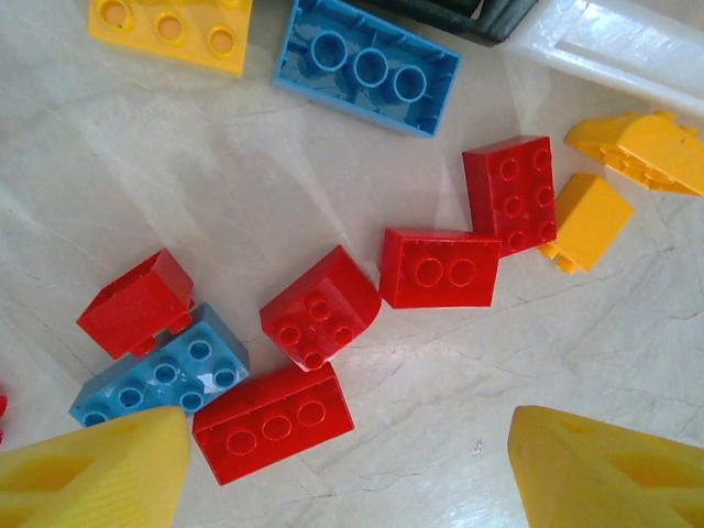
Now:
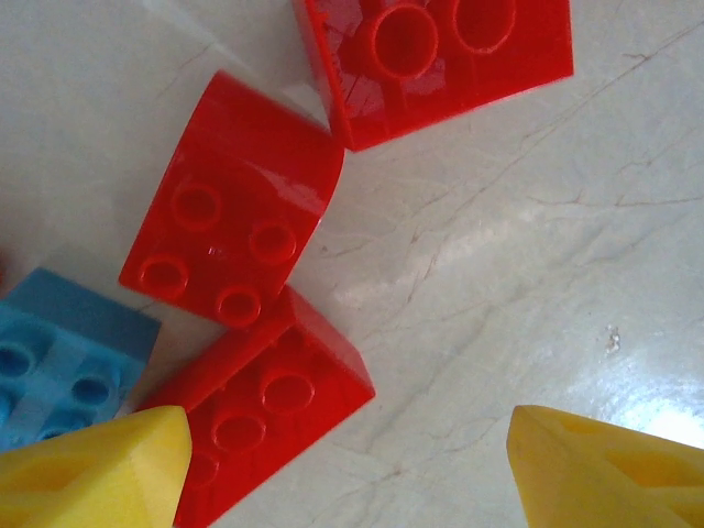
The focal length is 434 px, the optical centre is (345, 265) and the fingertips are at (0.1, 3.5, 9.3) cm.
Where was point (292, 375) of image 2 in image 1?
[318, 403]
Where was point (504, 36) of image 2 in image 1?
[467, 282]
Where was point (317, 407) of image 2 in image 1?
[321, 426]
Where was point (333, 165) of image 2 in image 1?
[377, 307]
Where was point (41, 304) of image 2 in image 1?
[215, 325]
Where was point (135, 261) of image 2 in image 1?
[278, 323]
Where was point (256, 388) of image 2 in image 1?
[297, 405]
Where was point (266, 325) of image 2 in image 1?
[318, 372]
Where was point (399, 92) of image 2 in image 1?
[420, 290]
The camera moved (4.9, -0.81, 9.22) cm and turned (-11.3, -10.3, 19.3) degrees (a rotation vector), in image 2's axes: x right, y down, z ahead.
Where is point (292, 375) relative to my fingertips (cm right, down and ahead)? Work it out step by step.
In image 1: (318, 403)
Lens distortion: small
Corrected for the turn = (318, 403) rotated by (11.3, 10.3, -19.3) degrees = (426, 304)
Shift in x = 426 - 292 = 134 px
Pixels from centre = 426 - 345 = 81 px
Depth = (focal length × move right - pixels from centre × move ahead) / shift = (434 × 4.9 - 81 × 9.22) / 134 = (2126.6 - 746.82) / 134 = 1379.78 / 134 = 10.3 cm
Right of the camera = (x - centre x) × depth / focal length = (292 - 345) × 10.3 / 434 = -1.3 cm
Down from the camera = (y - centre y) × depth / focal length = (375 - 265) × 10.3 / 434 = 2.6 cm
Offset = (right, down, depth) - fingertips = (-1.3, 2.6, 10.3) - (0.1, 3.5, 9.3) = (-1.4, -0.9, 1.0) cm
Between the fingers? maybe
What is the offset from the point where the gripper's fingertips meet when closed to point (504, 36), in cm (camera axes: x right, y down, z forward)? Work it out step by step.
In image 1: (467, 282)
Lens distortion: small
Corrected for the turn = (467, 282) rotated by (11.3, 10.3, -19.3) degrees = (543, 136)
Shift in y = 136 - 36 = 100 px
Pixels from centre = 136 - 265 = -129 px
Depth = (focal length × move down - pixels from centre × move ahead) / shift = (434 × (-0.81) - (-129) × 9.22) / 100 = (-351.54 - (-1189.38)) / 100 = 837.84 / 100 = 8.4 cm
Right of the camera = (x - centre x) × depth / focal length = (504 - 345) × 8.4 / 434 = 3.1 cm
Down from the camera = (y - centre y) × depth / focal length = (36 - 265) × 8.4 / 434 = -4.4 cm
Offset = (right, down, depth) - fingertips = (3.1, -4.4, 8.4) - (0.1, 3.5, 9.3) = (3.0, -7.9, -0.9) cm
Between the fingers? no
